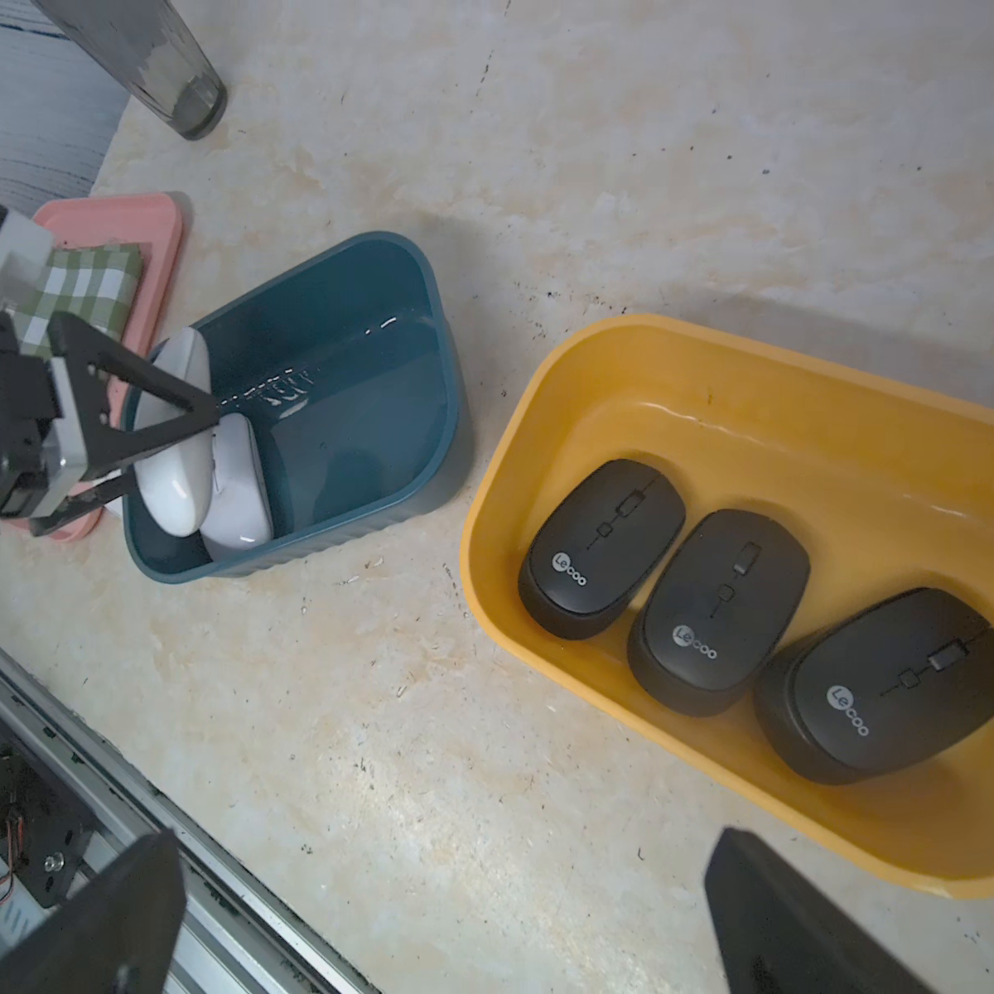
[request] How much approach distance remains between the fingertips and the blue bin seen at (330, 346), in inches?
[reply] The blue bin seen at (330, 346): 13.7 inches.
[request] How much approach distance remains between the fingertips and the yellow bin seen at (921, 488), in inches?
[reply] The yellow bin seen at (921, 488): 6.9 inches.
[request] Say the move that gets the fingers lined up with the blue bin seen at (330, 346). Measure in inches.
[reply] Adjust 3.5 inches to the left and 0.4 inches up.
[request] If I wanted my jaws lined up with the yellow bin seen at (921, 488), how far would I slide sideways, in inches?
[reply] About 8.5 inches to the right.
